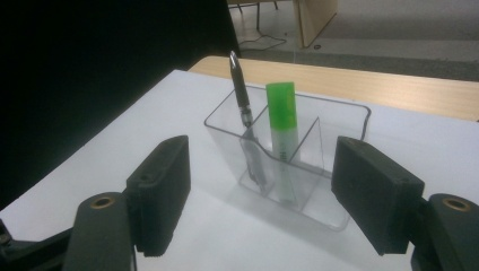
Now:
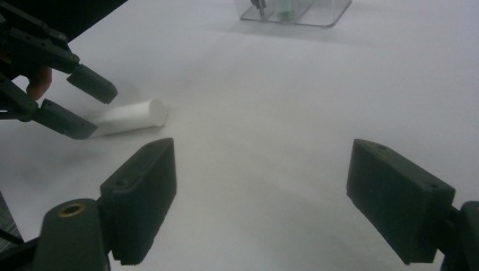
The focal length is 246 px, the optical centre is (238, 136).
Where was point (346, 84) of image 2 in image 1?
out of view
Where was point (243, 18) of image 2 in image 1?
[241, 183]
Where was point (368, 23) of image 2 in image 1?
hidden
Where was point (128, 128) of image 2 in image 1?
out of view
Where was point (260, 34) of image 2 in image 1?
[261, 217]
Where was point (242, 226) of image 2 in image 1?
out of view
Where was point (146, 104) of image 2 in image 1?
out of view
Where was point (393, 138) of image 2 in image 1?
out of view
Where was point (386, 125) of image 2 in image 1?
out of view
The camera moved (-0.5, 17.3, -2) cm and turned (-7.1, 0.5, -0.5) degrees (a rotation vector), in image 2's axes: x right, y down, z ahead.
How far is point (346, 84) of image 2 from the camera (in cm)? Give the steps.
In image 1: out of view, so can't triangulate
Depth ≈ 20.6 cm
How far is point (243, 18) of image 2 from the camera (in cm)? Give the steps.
In image 1: (241, 183)
Lens distortion: small
Without the rotation = (241, 183) rotated by (7.1, -0.5, 0.5) degrees = (239, 152)
Disparity in y = 152 - 18 = 134 px
Pixels from centre = 152 - 136 = 16 px
Depth = (focal length * move down - pixels from centre * move ahead) / disparity = (246 * 17.3 - 16 * (-2)) / 134 = (4255.8 - (-32)) / 134 = 4287.8 / 134 = 32.0 cm
